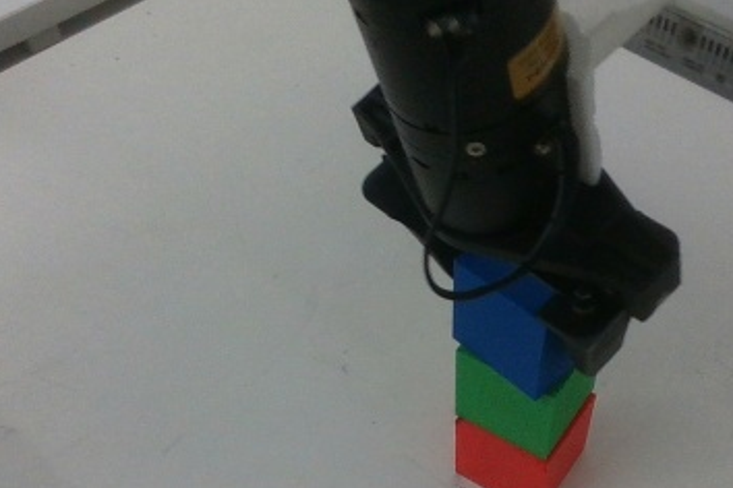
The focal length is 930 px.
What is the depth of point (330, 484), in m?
0.488
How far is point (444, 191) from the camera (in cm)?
28.6
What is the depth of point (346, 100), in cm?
68.9
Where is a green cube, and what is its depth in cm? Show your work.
Location: (526, 420)
Opposite edges: (456, 394), (571, 417)
Size in pixels = sqrt((571 - 456)**2 + (417 - 394)**2) = 117 px
Real size ~ 5.4 cm
Depth = focal length * real size / size in pixels = 930 * 5.4 / 117 = 42.9 cm
